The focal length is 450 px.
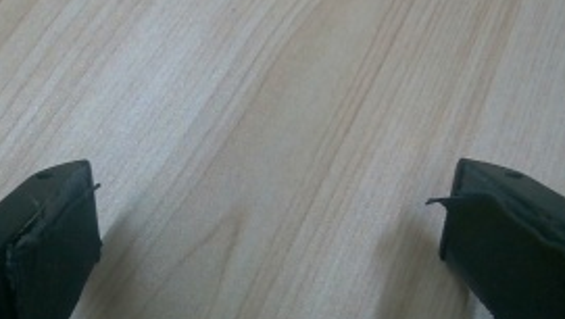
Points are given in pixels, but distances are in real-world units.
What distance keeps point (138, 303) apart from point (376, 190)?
61 millimetres

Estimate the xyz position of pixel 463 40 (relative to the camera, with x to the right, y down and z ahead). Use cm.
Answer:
(5.0, -3.3, 13.4)

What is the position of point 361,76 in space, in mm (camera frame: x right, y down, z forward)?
(21, -22, 125)

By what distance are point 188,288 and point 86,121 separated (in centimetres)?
5.0

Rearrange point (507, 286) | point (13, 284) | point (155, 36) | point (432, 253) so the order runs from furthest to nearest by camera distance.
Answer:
point (155, 36) → point (432, 253) → point (507, 286) → point (13, 284)

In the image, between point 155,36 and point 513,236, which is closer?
point 513,236

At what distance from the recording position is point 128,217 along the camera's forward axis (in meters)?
0.101

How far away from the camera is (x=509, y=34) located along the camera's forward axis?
0.136 meters

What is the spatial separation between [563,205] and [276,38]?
0.266ft

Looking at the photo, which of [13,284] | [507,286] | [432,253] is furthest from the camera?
[432,253]

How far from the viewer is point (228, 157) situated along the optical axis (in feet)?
0.363

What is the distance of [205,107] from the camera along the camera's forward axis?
0.382 feet

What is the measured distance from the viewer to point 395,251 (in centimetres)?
10.4

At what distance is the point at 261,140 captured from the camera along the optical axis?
114mm

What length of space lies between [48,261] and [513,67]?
0.124m

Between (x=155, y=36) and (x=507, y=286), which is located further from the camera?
(x=155, y=36)

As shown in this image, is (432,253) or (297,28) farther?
(297,28)

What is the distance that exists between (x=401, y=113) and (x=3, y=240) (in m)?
0.096

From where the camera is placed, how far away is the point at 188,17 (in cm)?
12.9

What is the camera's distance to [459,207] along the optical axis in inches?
3.56

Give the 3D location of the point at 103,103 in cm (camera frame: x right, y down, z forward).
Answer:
(-4.6, -1.5, 11.4)

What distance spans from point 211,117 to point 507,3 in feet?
0.307

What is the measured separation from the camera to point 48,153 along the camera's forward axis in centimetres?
10.7
